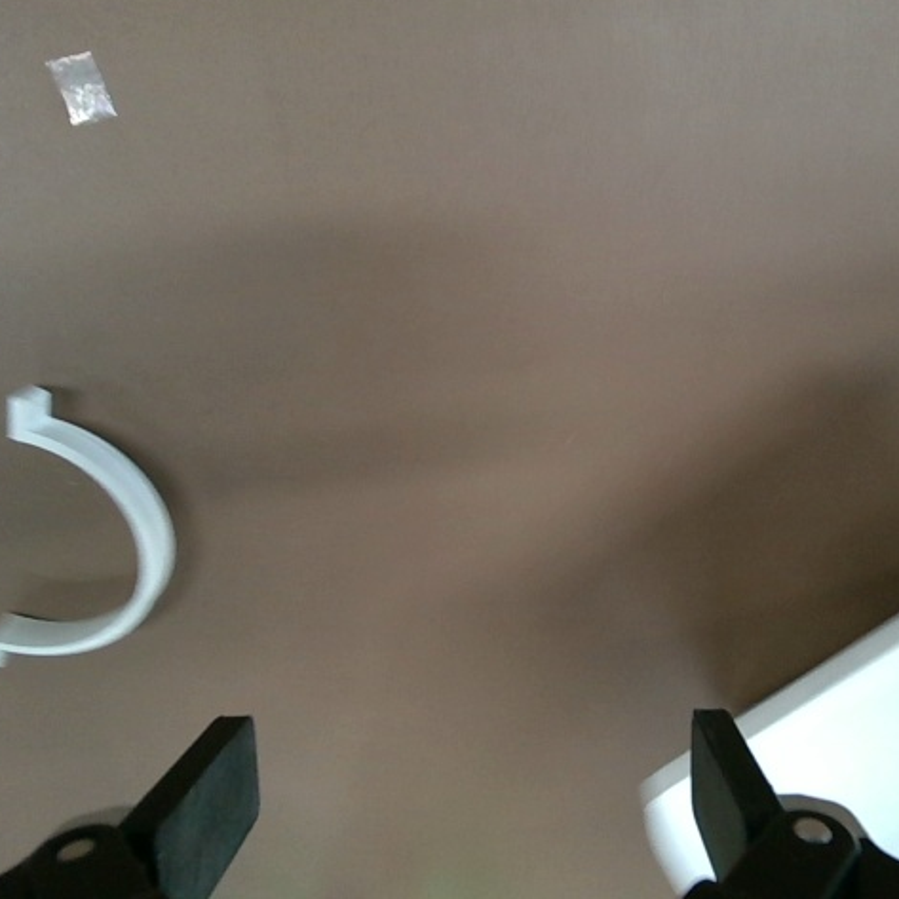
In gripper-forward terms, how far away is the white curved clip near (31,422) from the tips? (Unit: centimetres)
26.3 cm.
